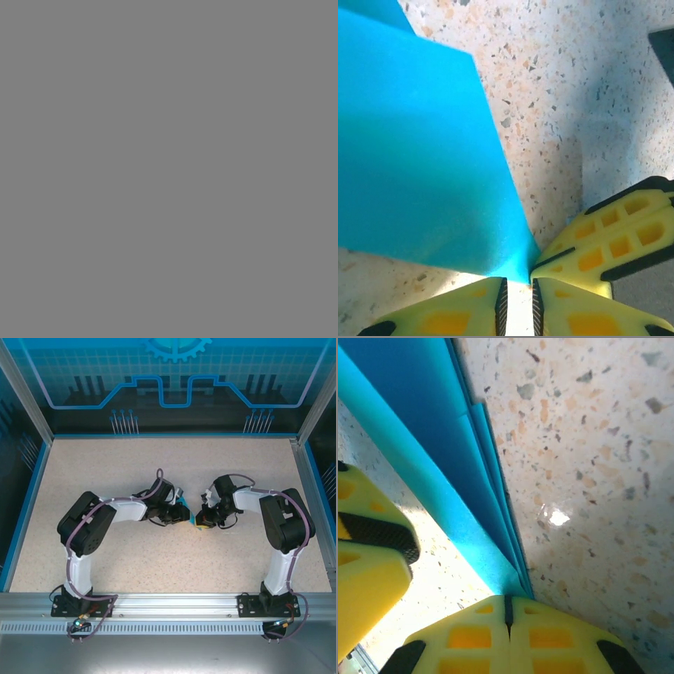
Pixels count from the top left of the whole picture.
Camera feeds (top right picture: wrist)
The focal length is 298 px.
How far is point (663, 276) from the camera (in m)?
0.09
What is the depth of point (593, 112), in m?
0.14
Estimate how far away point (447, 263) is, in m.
0.10
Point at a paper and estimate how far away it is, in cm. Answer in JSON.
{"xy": [387, 137], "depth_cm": 7.6}
